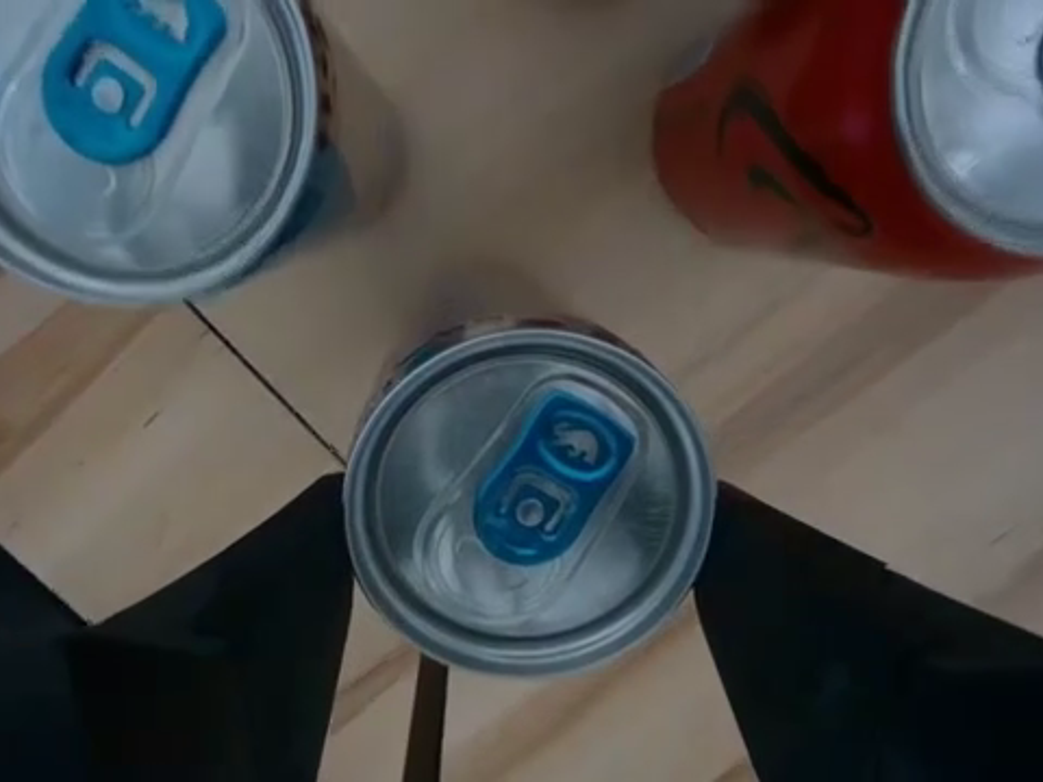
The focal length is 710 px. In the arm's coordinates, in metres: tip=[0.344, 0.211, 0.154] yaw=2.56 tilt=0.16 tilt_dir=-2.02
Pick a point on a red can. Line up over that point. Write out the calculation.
Red can: pixel (785, 142)
Going straight down, the gripper lands at: (539, 520)
Gap right in the image ≈ 0.041 m
Gap up in the image ≈ 0.059 m
Image right, in the arm's axes = (cos(yaw), sin(yaw)) = (cos(2.56), sin(2.56)) = (-0.836, 0.549)
Image up, in the arm's axes = (-sin(yaw), cos(yaw)) = (-0.549, -0.836)
Move = gap right × image right + gap up × image up = 0.041 × (-0.836, 0.549) + 0.059 × (-0.549, -0.836) = (-0.067, -0.027) m
New position = tip + move = (0.344, 0.211) + (-0.067, -0.027) = (0.277, 0.184) m
Distance to move = √((-0.067)² + (-0.027)²) = 0.072 m
Lined up before the move (within 0.02 m)? 0.072 ≥ 0.02, so no
